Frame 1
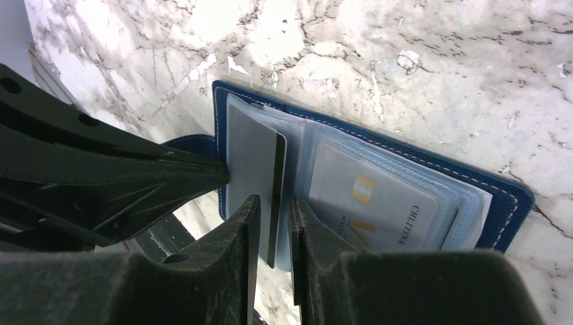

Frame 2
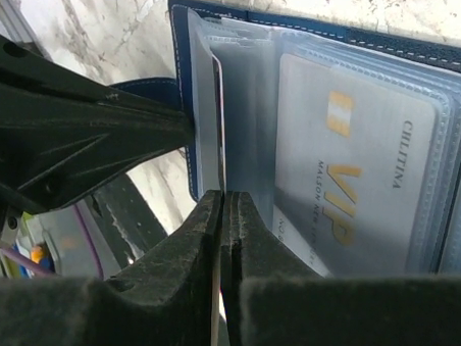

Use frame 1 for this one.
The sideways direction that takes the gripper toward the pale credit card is right.
